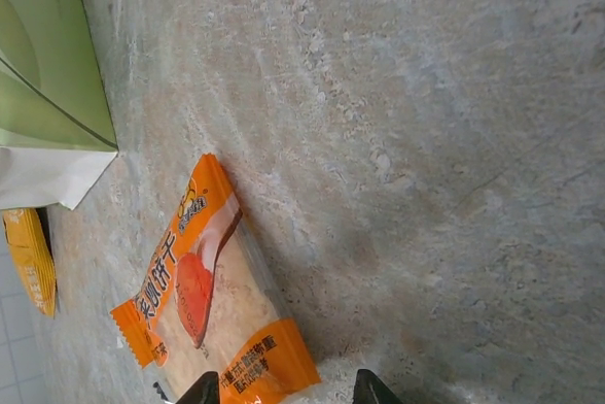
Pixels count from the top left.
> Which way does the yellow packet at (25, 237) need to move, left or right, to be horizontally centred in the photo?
right
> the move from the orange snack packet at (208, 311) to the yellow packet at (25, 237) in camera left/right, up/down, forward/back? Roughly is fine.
left: 0.20 meters / up: 0.03 meters / forward: 0.23 meters
